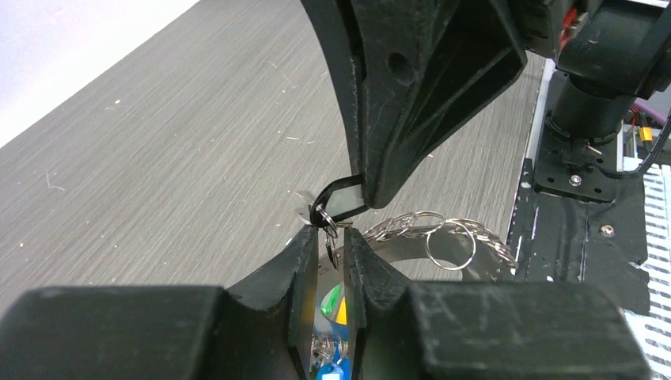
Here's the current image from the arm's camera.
Say which is more distant from the camera: the surface at [545, 262] or the flat black key tag seen at [341, 202].
Answer:
the surface at [545, 262]
How far back from the lens is the surface at [158, 179]? Round it. Say it as you would aloud.
Answer:
forty-three centimetres
What's the distance to the surface at [252, 214] from the camera position? Round it. Say it as you would aloud.
Answer:
thirty-seven centimetres
Camera distance of the surface at [312, 159]? Round it. Say it as you would aloud.
Answer:
forty-one centimetres
Which is further off, the surface at [555, 120] or the surface at [86, 28]?
Answer:
the surface at [86, 28]
Camera-to-surface at [591, 125] range? Round it. Say it as you would aloud.
Answer:
thirty-four centimetres
